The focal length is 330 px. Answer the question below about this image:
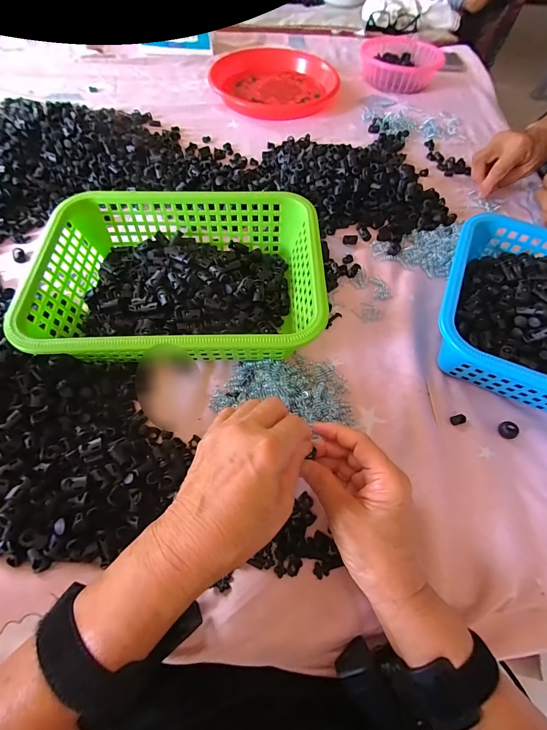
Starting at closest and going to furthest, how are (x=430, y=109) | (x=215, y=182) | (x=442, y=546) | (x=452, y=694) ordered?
(x=452, y=694) → (x=442, y=546) → (x=215, y=182) → (x=430, y=109)

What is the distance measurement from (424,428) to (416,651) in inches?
7.21

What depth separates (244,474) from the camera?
210 millimetres

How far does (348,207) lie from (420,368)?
0.876 ft

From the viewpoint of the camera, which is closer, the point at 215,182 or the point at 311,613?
the point at 311,613

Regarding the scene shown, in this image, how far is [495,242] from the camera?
41.1cm

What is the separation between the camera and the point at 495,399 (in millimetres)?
360

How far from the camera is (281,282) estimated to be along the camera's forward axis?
1.370 feet

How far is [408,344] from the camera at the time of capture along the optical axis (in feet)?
1.256

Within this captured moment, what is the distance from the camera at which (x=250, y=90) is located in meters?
0.667

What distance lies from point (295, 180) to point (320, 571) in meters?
0.489

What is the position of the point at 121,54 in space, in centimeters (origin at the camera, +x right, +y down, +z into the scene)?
(-33.4, -68.2, 72.5)

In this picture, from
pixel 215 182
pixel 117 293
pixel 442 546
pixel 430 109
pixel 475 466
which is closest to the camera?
pixel 442 546

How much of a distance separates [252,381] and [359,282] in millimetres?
205

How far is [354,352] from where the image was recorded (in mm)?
390

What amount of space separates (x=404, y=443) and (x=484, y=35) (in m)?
1.422

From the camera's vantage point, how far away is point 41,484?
0.901ft

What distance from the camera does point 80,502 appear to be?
0.270 meters

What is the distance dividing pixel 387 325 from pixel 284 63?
0.692m

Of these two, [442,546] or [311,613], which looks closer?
[311,613]

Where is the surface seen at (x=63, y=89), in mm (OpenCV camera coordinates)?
(-420, -550, 659)

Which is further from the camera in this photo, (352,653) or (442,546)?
(442,546)

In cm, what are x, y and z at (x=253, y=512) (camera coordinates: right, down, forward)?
(-1.3, 9.2, 20.5)
